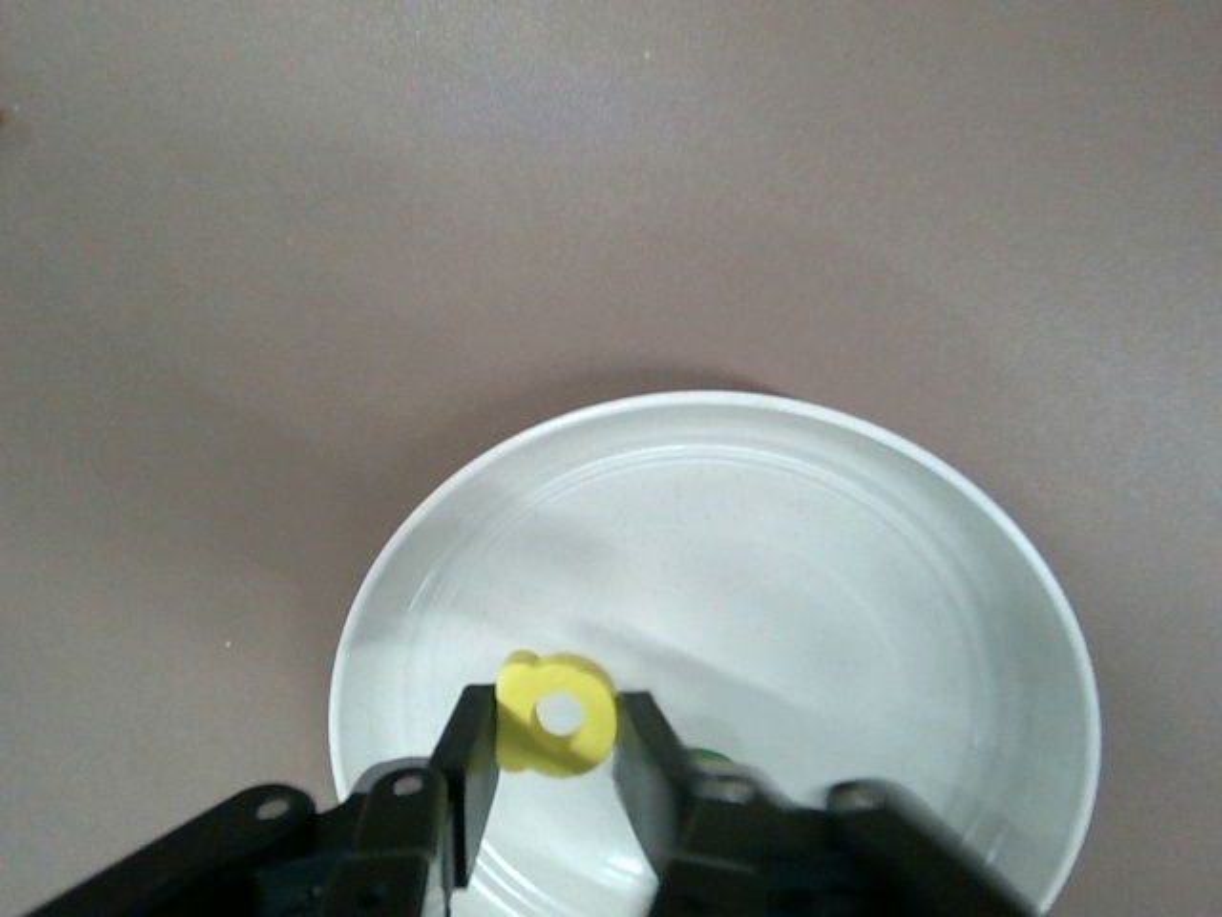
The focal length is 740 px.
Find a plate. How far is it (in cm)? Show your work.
Location: (833, 616)
Opposite edges: (372, 566), (1092, 682)
Span in the image = √((1092 - 372)² + (682 - 566)²) = 729 px
Physical span ≈ 17.8 cm
Distance = focal length × physical span / span in the image = 740 × 17.8 / 729 = 18.1 cm
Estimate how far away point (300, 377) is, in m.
0.205
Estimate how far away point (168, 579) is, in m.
0.224
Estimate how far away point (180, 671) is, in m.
0.231
